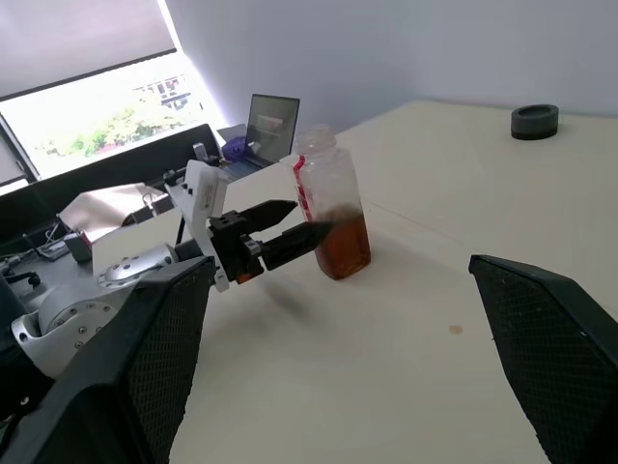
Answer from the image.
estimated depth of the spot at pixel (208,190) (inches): 12.7
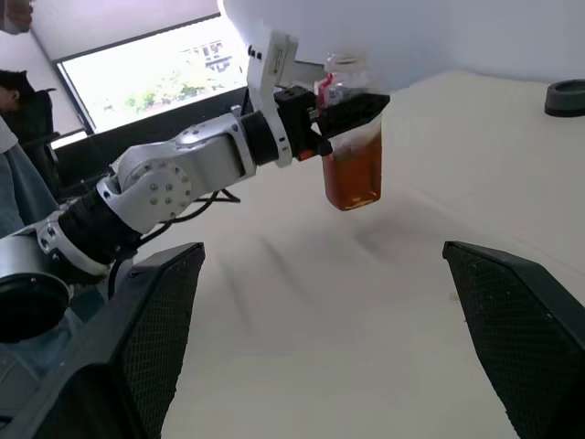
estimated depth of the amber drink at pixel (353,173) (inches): 15.6
